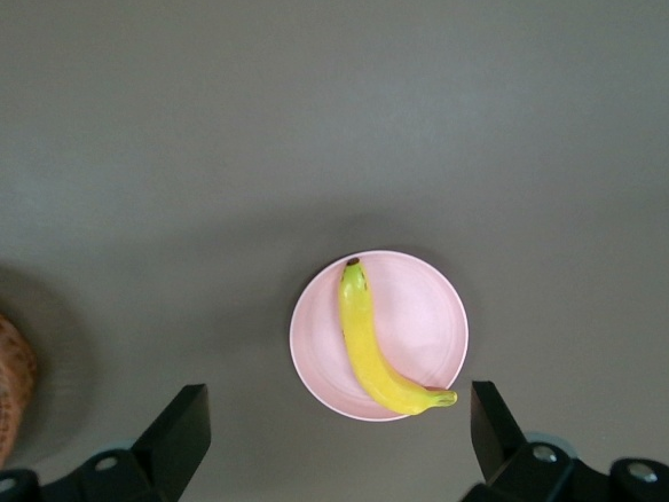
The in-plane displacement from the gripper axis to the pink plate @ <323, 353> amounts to 0.04m to the left and 0.12m down.
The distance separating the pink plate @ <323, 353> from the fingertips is 0.35m.
